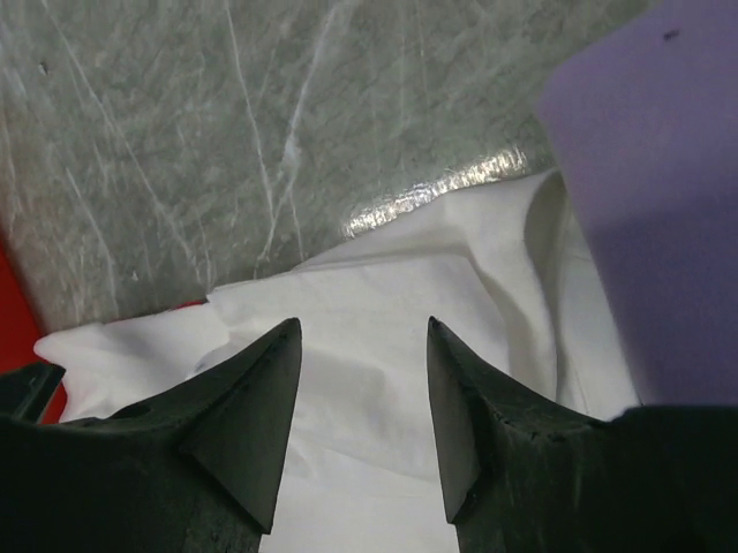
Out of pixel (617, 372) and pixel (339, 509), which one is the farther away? Pixel (339, 509) is the more distant one.
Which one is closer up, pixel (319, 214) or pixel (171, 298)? Pixel (319, 214) is closer.
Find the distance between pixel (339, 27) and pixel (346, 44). My estimate is 0.4 in.
